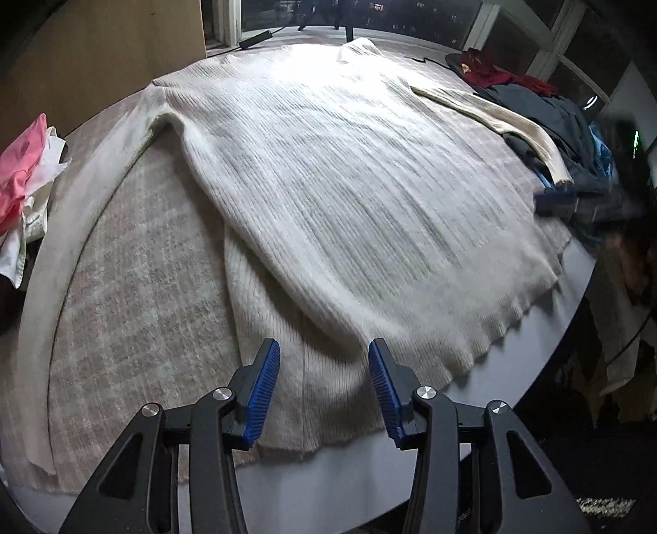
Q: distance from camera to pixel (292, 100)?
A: 10 inches.
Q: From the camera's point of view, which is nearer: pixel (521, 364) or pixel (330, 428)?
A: Pixel (330, 428).
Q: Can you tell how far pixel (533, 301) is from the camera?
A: 7 inches.
